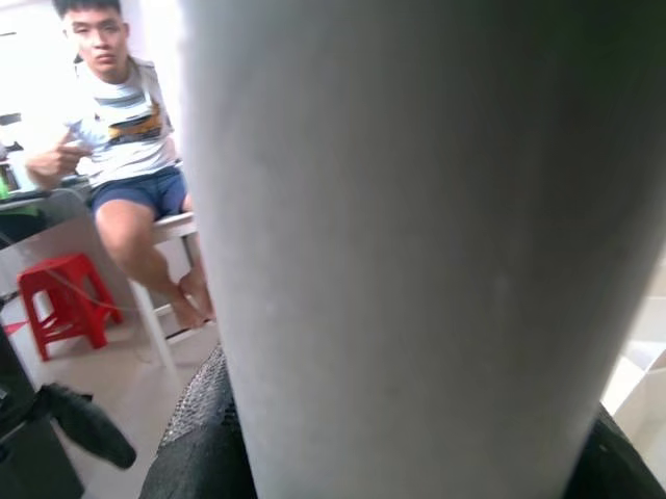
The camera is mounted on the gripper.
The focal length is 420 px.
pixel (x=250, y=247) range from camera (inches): 2
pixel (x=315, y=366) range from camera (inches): 2
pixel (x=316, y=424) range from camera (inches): 2
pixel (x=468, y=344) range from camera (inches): 2
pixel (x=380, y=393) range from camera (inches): 2
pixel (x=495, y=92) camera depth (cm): 4
